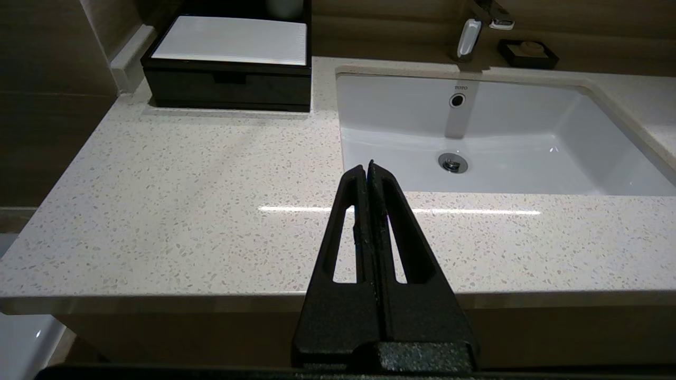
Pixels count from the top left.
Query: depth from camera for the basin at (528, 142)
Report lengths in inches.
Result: about 27.7 inches
